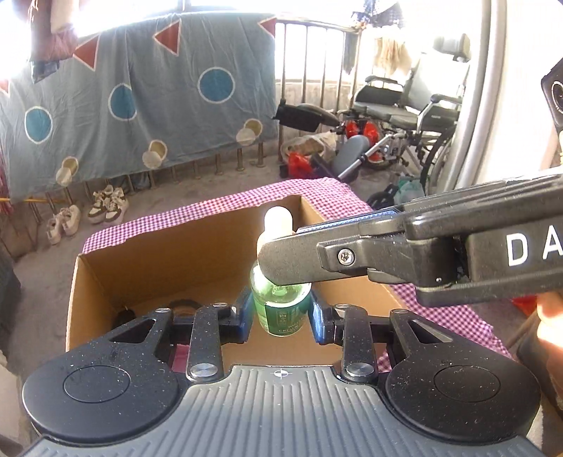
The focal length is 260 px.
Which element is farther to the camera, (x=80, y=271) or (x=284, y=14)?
(x=284, y=14)

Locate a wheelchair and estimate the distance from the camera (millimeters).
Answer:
[405, 116], 1098 millimeters

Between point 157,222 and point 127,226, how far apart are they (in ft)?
0.224

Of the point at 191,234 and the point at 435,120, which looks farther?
the point at 435,120

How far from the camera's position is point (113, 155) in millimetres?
1194

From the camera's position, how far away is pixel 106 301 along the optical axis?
11.10 inches

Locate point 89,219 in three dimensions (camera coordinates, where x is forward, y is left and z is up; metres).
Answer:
(1.156, 1.050, 0.064)

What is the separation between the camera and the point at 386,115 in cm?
109.9

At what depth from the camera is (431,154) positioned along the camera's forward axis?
3.618 ft

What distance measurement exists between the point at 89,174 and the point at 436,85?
204.5 cm

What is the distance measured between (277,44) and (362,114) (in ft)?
2.156

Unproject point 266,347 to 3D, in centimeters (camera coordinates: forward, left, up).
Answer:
(28.6, 1.9, -13.5)

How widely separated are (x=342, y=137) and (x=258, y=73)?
605 millimetres

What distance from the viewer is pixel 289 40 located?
1266mm

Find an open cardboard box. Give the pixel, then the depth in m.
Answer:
(158,253), 0.295 m

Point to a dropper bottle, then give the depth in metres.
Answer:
[279,306], 0.114 metres

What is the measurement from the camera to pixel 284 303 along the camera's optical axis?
0.377 ft

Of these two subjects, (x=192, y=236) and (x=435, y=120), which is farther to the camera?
(x=435, y=120)

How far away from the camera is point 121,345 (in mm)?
66

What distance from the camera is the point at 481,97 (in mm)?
730
